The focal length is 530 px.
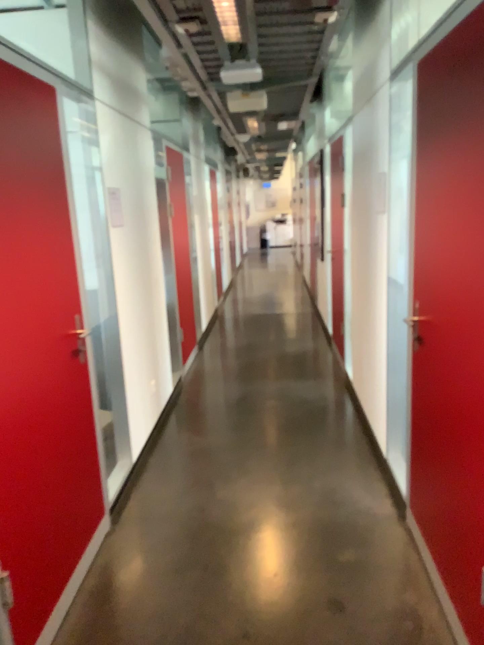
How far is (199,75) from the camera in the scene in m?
3.08

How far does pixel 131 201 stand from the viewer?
3.43 metres

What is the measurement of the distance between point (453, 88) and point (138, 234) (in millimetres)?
2312

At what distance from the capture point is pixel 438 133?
1.82 metres

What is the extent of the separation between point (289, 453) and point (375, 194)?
170 cm

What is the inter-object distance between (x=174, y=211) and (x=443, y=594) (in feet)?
12.4

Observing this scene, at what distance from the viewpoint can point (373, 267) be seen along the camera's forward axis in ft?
11.0

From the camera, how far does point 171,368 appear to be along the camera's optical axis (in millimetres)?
4734

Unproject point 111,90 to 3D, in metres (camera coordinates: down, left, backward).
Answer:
(-1.31, 0.76, -3.10)

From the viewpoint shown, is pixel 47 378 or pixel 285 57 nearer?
pixel 47 378

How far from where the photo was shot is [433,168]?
188 cm

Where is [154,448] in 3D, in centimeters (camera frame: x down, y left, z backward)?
(89, 58, -354)

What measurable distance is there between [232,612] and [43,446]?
989mm

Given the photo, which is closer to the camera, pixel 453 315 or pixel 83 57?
pixel 453 315

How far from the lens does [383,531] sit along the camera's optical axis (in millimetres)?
2557

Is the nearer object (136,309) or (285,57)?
(285,57)

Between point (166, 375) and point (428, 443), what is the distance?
9.12 ft

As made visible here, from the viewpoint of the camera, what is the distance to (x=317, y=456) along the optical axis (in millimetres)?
3340

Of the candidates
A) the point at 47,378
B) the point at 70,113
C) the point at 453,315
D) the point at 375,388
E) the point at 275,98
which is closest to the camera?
the point at 453,315

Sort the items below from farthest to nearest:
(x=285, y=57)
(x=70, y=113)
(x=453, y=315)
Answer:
1. (x=285, y=57)
2. (x=70, y=113)
3. (x=453, y=315)

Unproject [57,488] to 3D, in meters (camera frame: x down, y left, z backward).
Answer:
(0.70, 0.74, -2.15)

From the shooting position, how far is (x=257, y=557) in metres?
2.42

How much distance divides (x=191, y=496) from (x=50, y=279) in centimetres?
148
